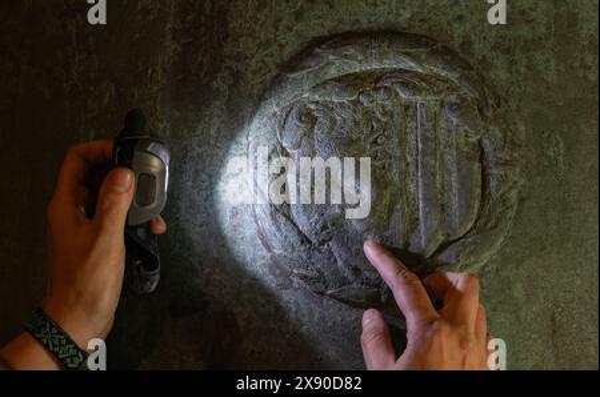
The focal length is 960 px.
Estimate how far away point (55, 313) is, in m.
0.791
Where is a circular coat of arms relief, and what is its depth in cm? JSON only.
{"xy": [406, 155], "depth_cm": 82.5}
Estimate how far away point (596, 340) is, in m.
0.844
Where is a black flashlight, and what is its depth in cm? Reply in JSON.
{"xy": [144, 199], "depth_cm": 78.5}
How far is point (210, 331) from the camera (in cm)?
83.4
